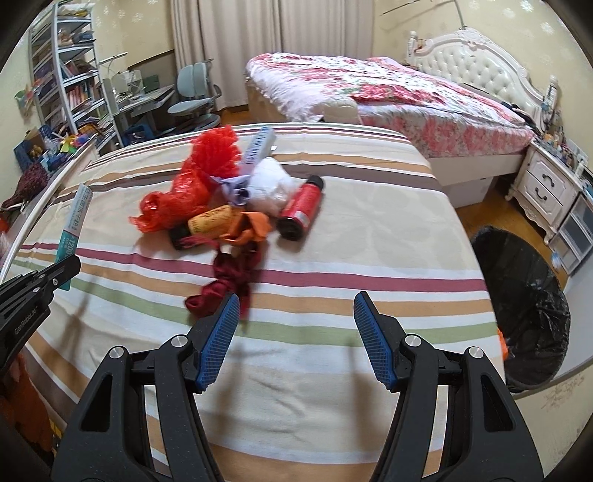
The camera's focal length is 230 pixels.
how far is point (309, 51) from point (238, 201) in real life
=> 2956 millimeters
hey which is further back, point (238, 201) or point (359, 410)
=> point (238, 201)
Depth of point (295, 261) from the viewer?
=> 171 millimeters
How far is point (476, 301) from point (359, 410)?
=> 125 millimeters
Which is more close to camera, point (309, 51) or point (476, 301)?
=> point (476, 301)
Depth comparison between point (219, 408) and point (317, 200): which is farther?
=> point (317, 200)
